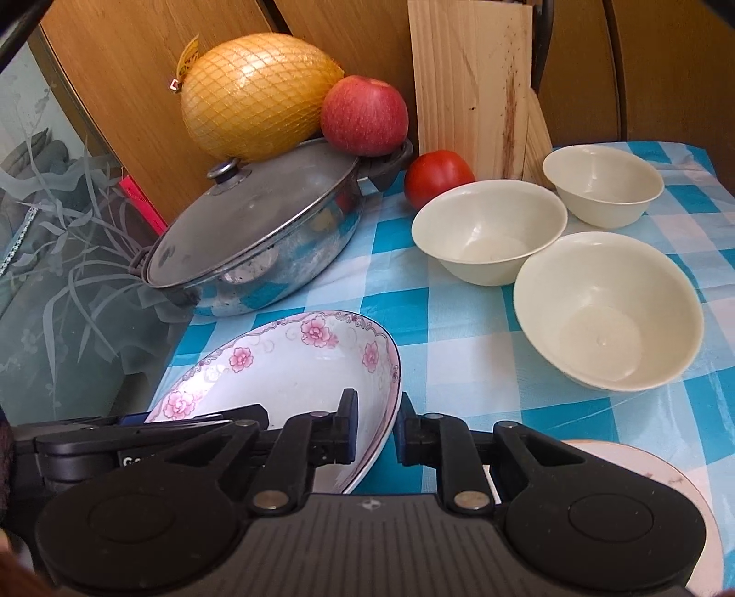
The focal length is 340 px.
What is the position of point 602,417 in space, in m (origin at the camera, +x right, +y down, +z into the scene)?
(0.128, 0.054, 0.152)

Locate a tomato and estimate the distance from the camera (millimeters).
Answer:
(437, 177), 285 millimeters

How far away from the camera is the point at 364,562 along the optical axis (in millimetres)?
41

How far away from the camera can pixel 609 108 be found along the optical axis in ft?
0.937

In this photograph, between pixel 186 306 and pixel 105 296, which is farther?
pixel 105 296

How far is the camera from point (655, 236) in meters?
0.213

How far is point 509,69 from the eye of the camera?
0.223 m

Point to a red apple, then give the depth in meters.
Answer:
(363, 115), 0.247 meters

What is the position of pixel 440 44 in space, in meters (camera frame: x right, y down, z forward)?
(0.061, -0.241, 0.225)

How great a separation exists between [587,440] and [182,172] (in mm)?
598

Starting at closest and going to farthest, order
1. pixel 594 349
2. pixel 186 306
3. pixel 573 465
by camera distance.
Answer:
1. pixel 573 465
2. pixel 594 349
3. pixel 186 306

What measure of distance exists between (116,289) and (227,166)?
0.496 meters

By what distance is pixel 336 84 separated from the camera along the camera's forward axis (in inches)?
10.03

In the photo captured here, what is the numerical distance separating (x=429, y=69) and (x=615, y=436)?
1.047 feet

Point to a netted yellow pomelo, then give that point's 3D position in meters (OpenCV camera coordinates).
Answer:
(257, 92), at (-0.097, -0.196, 0.238)

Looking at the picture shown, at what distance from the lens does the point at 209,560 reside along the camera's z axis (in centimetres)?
3.8

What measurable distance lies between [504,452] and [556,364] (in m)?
0.086

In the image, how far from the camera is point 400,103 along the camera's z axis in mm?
255

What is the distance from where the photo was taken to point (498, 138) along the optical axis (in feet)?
0.921

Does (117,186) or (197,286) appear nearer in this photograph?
(197,286)
